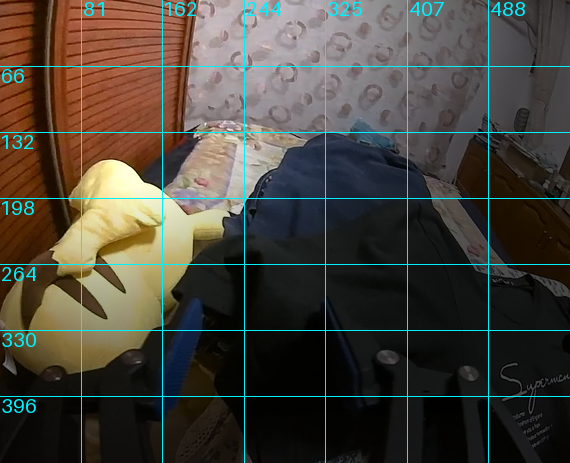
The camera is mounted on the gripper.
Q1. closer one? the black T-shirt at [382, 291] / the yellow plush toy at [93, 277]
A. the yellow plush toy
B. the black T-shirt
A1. B

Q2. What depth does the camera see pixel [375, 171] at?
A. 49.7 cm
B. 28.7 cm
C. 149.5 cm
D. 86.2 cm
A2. B

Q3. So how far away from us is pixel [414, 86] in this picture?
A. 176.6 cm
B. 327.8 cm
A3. A

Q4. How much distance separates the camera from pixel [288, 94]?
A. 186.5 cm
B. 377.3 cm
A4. A

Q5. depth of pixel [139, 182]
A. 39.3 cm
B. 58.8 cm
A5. A

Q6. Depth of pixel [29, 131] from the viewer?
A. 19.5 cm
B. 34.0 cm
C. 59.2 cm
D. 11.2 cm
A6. B

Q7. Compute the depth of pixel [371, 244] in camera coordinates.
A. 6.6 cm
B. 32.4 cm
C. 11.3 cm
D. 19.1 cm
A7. D

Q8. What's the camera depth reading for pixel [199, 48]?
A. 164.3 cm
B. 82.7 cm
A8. A

